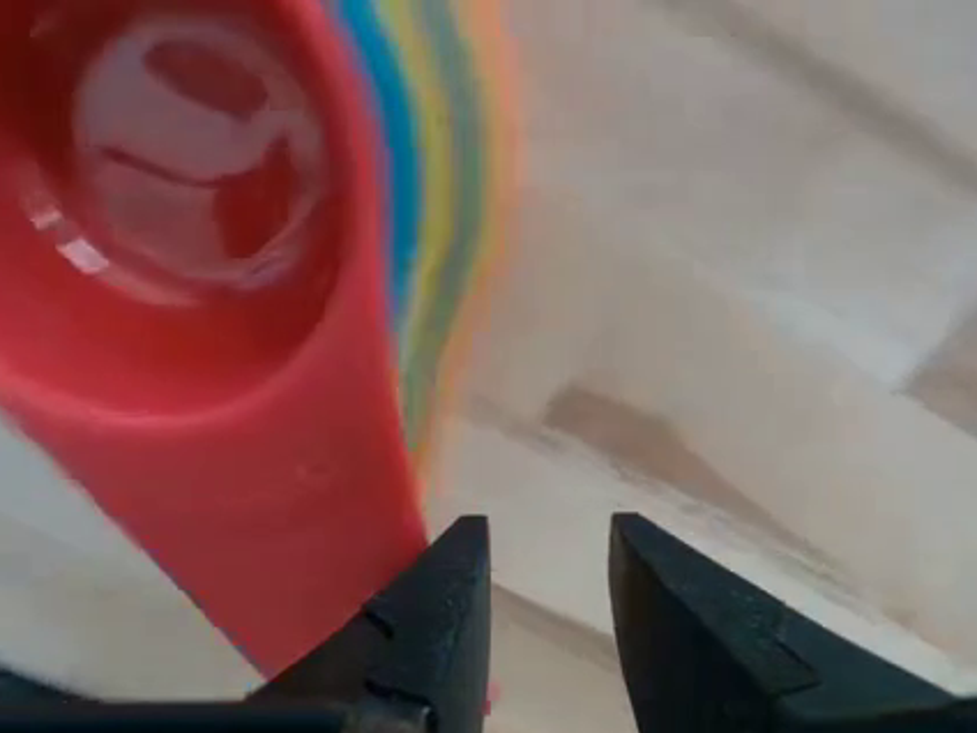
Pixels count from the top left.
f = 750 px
Which way, up or down in the wrist camera picture, should the jaws move so they point straight at the red cup at (95, 160)? Answer: Shift up, then it points at the red cup at (95, 160).
How far do I shift left or right to line up with the red cup at (95, 160)? Answer: Approximately 3.2 inches to the left.
At what distance from the camera does the red cup at (95, 160) appear? Answer: 5.4 inches.
